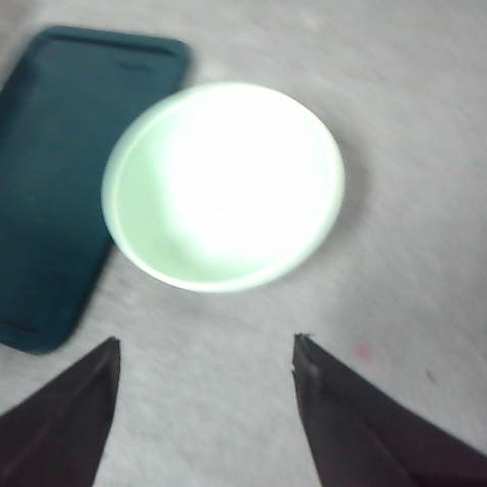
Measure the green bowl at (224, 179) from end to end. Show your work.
Actual span ≈ 14.1 cm
Endpoints: (103, 187), (342, 187)
Apparent span = 342 − 103 = 239 px
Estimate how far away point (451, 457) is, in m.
0.070
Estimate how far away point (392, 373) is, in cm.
26.3
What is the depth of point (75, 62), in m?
0.401
